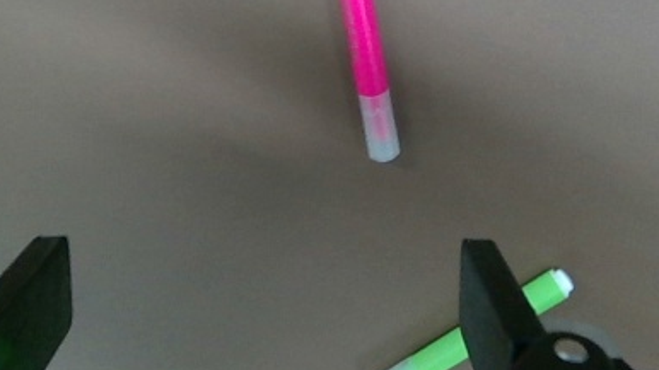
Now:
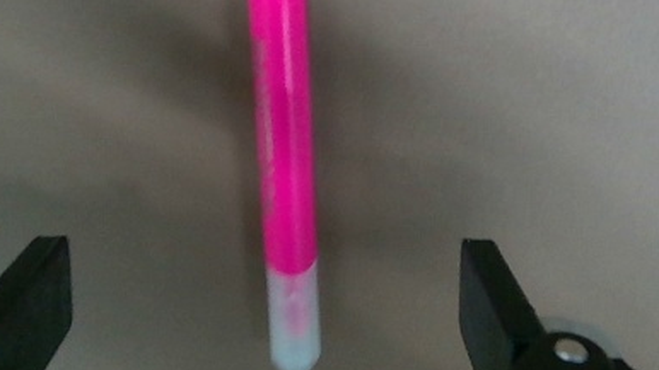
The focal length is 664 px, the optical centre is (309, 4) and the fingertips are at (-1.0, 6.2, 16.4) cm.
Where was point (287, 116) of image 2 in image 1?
out of view
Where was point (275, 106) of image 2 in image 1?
out of view
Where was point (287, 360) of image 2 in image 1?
[380, 155]
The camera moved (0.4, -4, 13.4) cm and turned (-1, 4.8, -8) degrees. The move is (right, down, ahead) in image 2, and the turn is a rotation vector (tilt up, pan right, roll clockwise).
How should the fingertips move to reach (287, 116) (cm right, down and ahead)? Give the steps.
Same point in image 1: out of view, so can't triangulate
Depth by eye ≈ 19.0 cm
Right of the camera = (x − centre x) × depth ÷ focal length = (287 − 309) × 19.0 ÷ 664 = -0.6 cm
Down from the camera = (y − centre y) × depth ÷ focal length = (116 − 4) × 19.0 ÷ 664 = 3.2 cm
From the fingertips = (right, down, depth) − fingertips = (-0.6, 3.2, 19.0) − (-1.0, 6.2, 16.4) = (0.4, -3.0, 2.6) cm
Between the fingers? no
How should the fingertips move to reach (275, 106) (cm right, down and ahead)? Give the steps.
Same point in image 1: out of view, so can't triangulate
Depth by eye ≈ 19.0 cm
Right of the camera = (x − centre x) × depth ÷ focal length = (275 − 309) × 19.0 ÷ 664 = -1.0 cm
Down from the camera = (y − centre y) × depth ÷ focal length = (106 − 4) × 19.0 ÷ 664 = 2.9 cm
From the fingertips = (right, down, depth) − fingertips = (-1.0, 2.9, 19.0) − (-1.0, 6.2, 16.4) = (0.0, -3.3, 2.6) cm
Between the fingers? no
